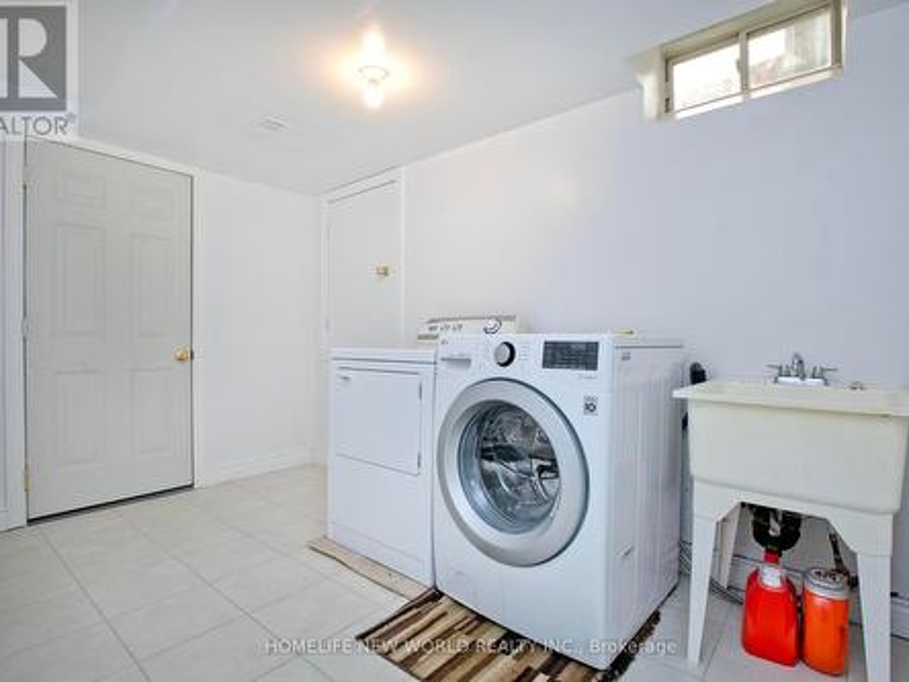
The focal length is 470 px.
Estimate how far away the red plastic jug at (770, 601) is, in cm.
143.8
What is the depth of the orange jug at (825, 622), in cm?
137.2
